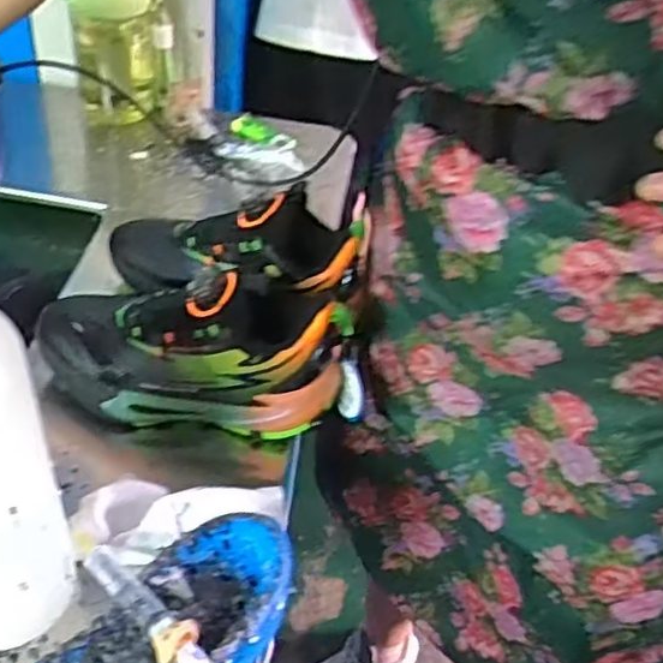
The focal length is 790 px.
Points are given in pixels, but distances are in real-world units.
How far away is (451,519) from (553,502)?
0.450 ft

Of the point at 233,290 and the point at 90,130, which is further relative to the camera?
the point at 90,130

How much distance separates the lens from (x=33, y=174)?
1066 mm

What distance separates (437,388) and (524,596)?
19.6cm

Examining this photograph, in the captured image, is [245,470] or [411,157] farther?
[245,470]

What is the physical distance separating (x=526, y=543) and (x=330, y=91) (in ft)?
2.061

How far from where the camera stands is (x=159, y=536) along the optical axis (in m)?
0.521

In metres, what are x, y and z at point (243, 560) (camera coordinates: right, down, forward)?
(-0.057, 0.148, 0.497)

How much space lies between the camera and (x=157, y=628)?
0.425 meters

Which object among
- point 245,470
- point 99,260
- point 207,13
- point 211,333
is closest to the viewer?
point 211,333

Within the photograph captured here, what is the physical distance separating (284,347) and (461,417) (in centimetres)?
18.4

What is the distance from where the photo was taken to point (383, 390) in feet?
2.248

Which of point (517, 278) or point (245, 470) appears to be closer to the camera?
point (517, 278)

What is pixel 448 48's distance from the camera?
429mm

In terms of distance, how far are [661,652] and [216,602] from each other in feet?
1.420

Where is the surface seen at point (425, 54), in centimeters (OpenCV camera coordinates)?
(4.8, -14.4, 44.3)

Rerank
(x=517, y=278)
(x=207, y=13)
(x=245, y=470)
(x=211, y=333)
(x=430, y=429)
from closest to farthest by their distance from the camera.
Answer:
1. (x=517, y=278)
2. (x=211, y=333)
3. (x=245, y=470)
4. (x=430, y=429)
5. (x=207, y=13)

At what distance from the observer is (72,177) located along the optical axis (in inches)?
40.45

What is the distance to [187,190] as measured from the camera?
0.874 metres

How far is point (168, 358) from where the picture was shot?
0.577 m

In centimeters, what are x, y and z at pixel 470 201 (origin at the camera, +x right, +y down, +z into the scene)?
(7.9, -7.4, 47.9)

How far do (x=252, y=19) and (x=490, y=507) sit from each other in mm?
692

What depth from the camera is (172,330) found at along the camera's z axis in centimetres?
57.2
